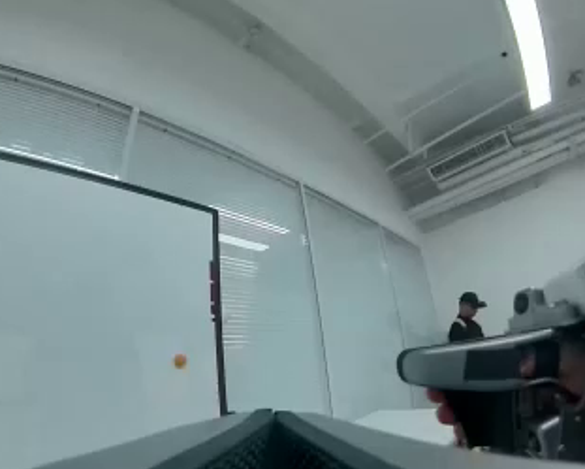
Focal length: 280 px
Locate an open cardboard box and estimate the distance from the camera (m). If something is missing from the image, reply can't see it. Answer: can't see it
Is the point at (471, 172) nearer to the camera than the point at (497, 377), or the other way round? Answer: point at (497, 377)
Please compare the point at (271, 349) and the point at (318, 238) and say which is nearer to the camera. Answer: point at (271, 349)
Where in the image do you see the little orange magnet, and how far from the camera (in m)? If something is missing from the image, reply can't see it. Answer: (181, 360), 0.60 m
